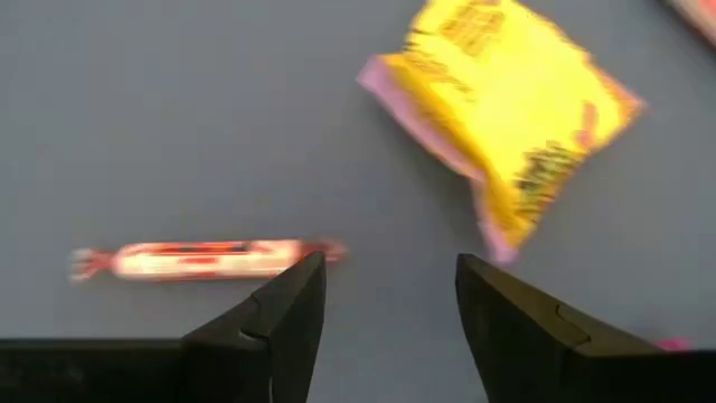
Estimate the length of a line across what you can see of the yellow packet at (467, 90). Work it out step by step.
Actual size ≈ 6.4 cm
Edges: (406, 36), (566, 179)
Size in the image = √((566 − 406)² + (179 − 36)²) = 215 px
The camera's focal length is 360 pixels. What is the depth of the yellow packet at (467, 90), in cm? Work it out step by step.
Distance = focal length × actual size / size in the image = 360 × 6.4 / 215 = 10.7 cm
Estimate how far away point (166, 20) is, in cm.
13.9
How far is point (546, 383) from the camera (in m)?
0.064
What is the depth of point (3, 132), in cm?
14.2
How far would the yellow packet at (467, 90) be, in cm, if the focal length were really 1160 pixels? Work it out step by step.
Distance = focal length × actual size / size in the image = 1160 × 6.4 / 215 = 34.5 cm
